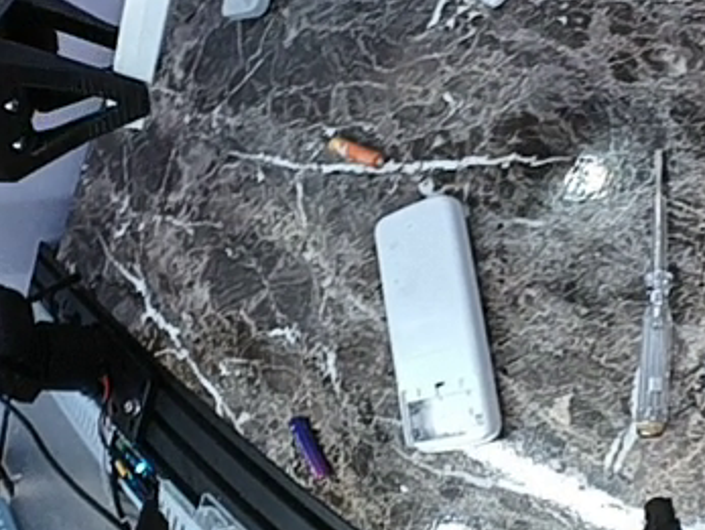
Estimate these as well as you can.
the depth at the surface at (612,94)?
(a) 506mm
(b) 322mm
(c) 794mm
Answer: b
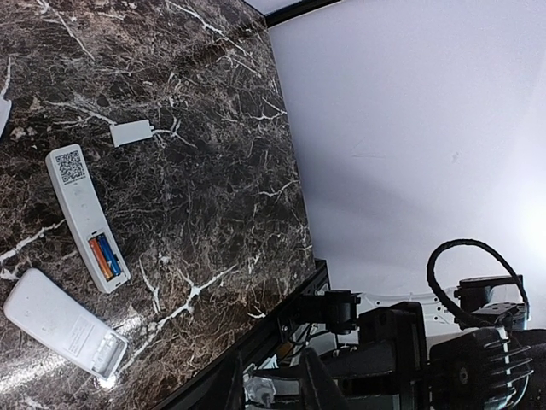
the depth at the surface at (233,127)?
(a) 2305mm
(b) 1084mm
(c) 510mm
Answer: c
